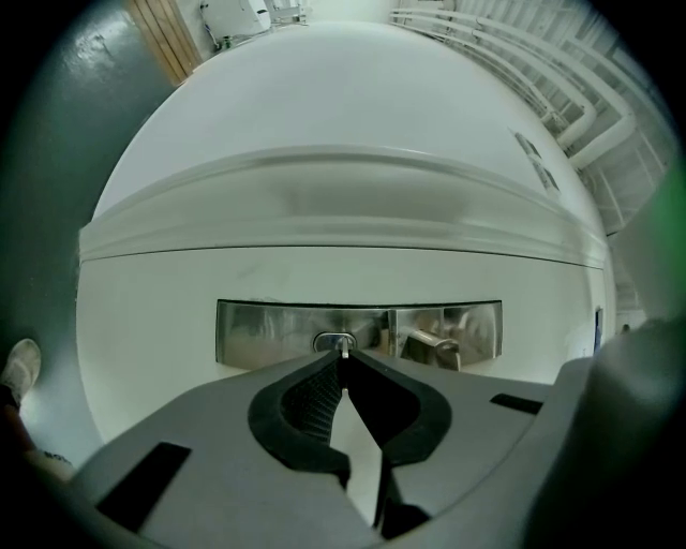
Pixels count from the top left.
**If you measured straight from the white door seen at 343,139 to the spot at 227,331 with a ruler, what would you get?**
roughly 24.6cm

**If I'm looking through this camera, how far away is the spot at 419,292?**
roughly 15.3cm

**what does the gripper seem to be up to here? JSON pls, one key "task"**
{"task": "working at the lock on a door, probably inserting or turning a key"}

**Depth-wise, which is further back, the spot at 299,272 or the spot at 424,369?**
the spot at 299,272

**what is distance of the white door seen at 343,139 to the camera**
roughly 15.6cm

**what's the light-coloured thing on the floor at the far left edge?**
It's a shoe on someone's foot.

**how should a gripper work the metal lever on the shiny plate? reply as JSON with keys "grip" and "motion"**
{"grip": "hook or pinch the lever toward its free end, away from the pivot", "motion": "rotate it smoothly about its pivot, and stop if it resists"}

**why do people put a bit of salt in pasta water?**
It seasons the pasta as it cooks.

